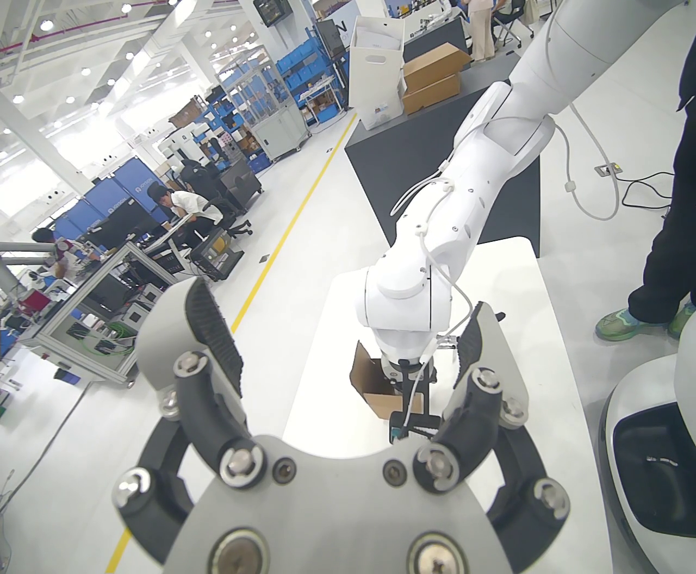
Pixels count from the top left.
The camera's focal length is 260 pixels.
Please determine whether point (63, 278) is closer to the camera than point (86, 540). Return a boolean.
False
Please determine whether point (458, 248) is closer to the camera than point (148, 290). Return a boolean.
True
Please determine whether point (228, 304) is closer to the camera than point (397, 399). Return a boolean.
False
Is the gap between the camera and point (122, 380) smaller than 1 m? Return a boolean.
False
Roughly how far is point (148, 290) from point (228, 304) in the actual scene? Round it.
Somewhere around 1.0 m.
